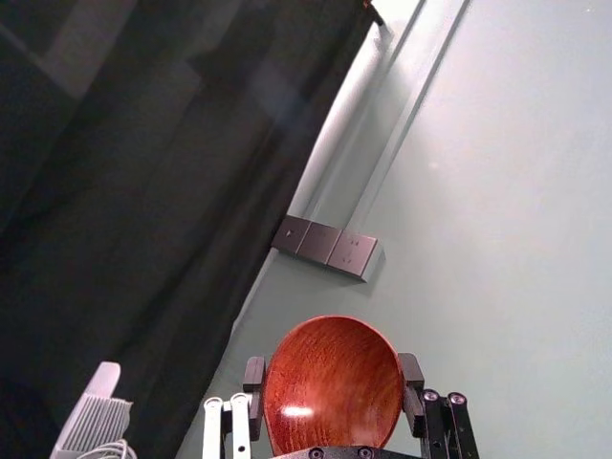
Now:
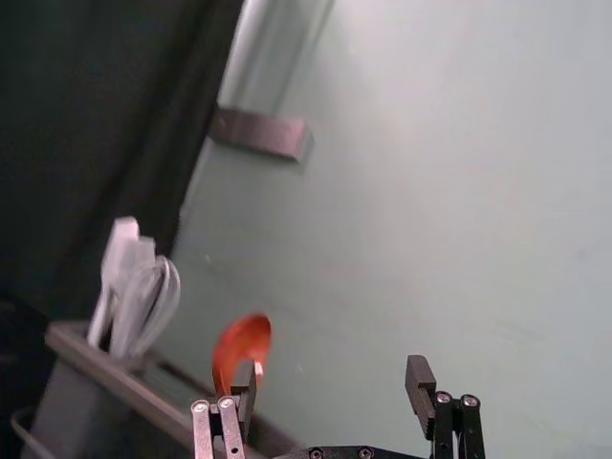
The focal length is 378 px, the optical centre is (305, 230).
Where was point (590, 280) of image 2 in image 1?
out of view
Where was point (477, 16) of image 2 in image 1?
[585, 134]
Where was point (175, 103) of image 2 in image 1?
[244, 211]
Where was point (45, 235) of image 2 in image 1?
[91, 334]
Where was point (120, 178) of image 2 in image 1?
[178, 281]
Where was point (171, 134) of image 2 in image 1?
[236, 240]
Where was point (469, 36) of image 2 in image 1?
[576, 155]
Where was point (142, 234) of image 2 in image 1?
[188, 343]
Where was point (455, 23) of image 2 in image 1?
[556, 141]
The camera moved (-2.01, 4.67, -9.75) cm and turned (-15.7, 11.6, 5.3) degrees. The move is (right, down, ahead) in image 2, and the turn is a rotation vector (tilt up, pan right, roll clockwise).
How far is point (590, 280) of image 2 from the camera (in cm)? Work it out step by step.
Same point in image 1: out of view, so can't triangulate
Depth ≈ 64.1 cm
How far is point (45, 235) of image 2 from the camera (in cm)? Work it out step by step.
Same point in image 1: (91, 334)
Lens distortion: small
Without the rotation = (91, 334) rotated by (15.7, -11.6, -5.3) degrees = (-3, 260)
Parallax in x = -3 − 45 = -48 px
Pixels from centre = -3 − 305 = -308 px
Depth = (focal length × move right − pixels from centre × move ahead) / parallax = (378 × (-2.01) − (-308) × (-9.75)) / (-48) = (-759.78 − 3003) / (-48) = -3762.78 / (-48) = 78.4 cm
